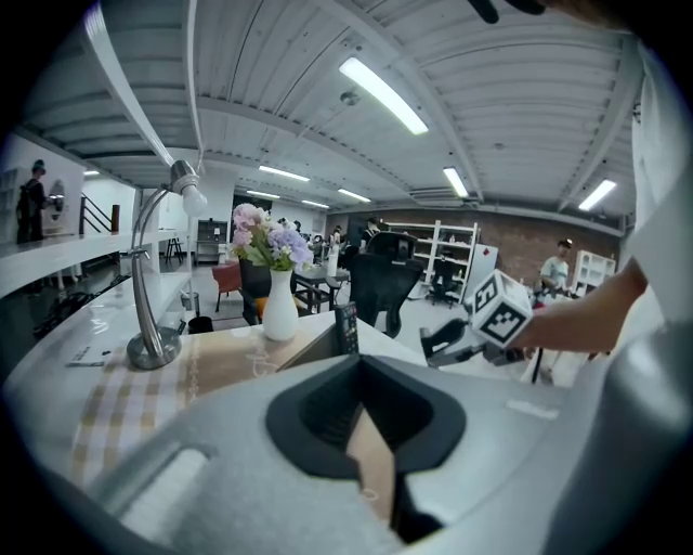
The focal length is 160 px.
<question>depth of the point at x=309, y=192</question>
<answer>498.1 centimetres.</answer>
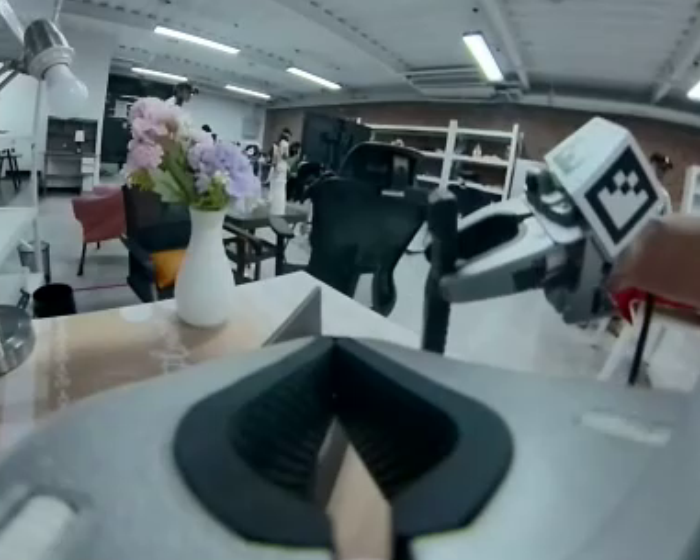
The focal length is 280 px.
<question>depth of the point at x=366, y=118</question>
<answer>487.7 centimetres.</answer>
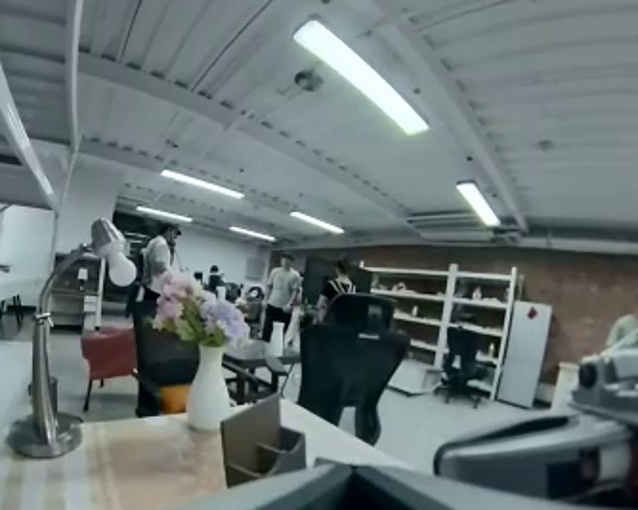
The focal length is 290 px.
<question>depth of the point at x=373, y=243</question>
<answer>563.2 centimetres.</answer>
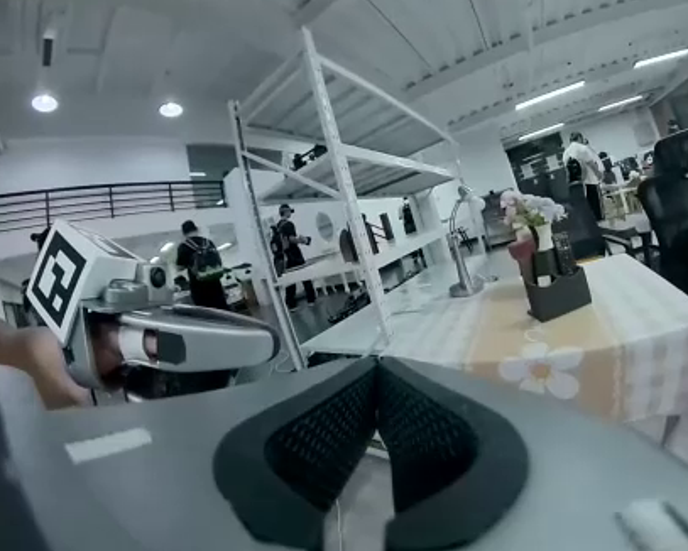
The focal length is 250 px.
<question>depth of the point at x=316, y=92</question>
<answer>79.4 centimetres.</answer>
